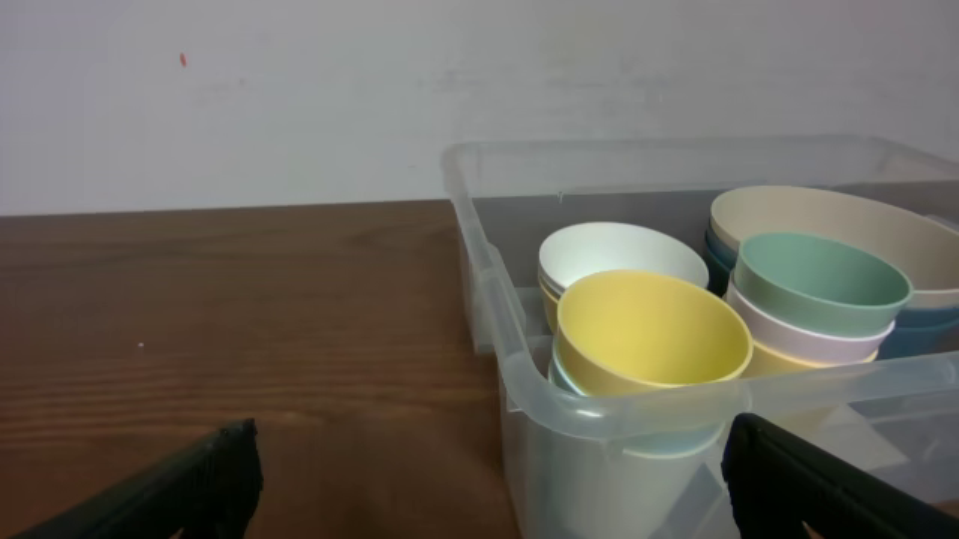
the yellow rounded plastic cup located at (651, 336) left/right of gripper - right
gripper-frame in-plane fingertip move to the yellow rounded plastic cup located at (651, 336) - right by 7.9 cm, then down by 5.4 cm
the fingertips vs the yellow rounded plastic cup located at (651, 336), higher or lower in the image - lower
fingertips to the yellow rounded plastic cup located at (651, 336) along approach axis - 11.9 cm
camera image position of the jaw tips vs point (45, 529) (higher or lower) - higher
